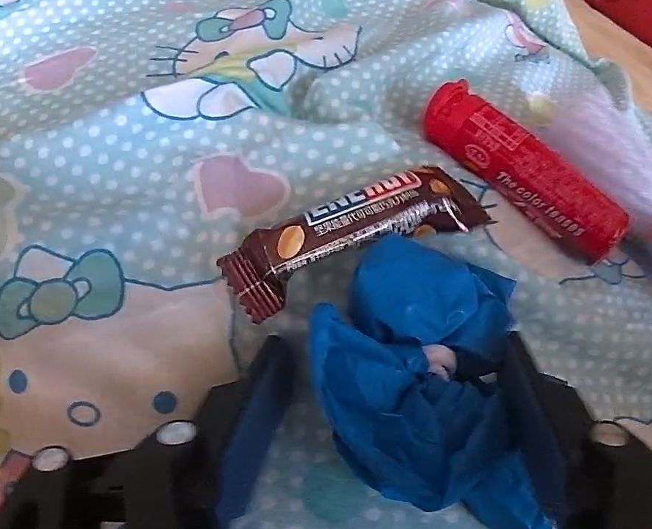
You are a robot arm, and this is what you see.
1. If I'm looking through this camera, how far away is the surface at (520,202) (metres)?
0.161 metres
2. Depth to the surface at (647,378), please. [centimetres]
13.1 centimetres
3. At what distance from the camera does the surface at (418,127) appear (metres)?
0.181 metres
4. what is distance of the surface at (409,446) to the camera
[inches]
3.4 inches
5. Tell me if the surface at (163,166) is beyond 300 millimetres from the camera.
no
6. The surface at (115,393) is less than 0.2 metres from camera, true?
yes
